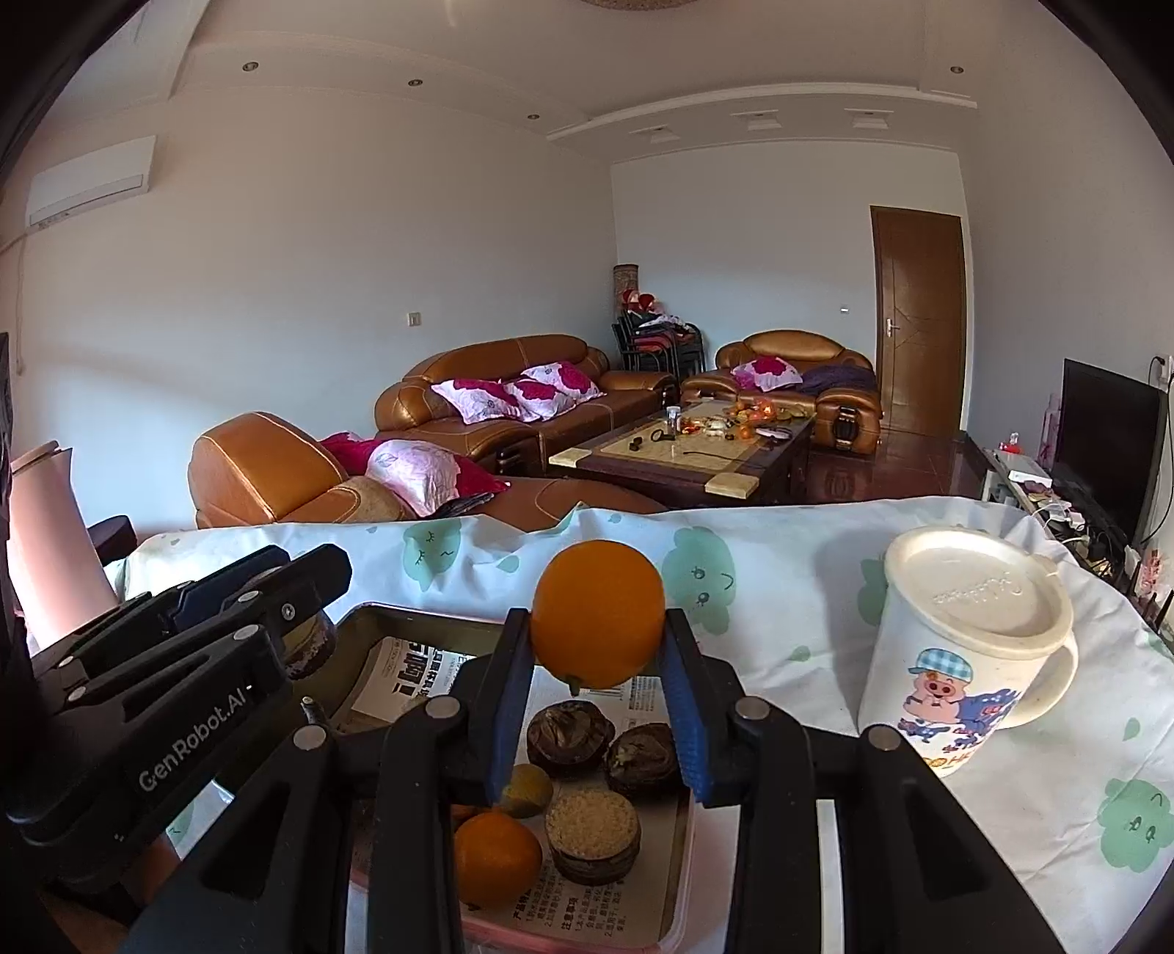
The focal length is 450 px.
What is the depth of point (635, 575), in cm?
11.2
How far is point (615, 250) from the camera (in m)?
4.178
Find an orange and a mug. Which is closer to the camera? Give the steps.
Orange: at (596, 617), depth ≈ 10.6 cm
Mug: at (935, 690), depth ≈ 12.6 cm
Depths: 10.6 < 12.6
Closer: orange
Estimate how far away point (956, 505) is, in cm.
26.9
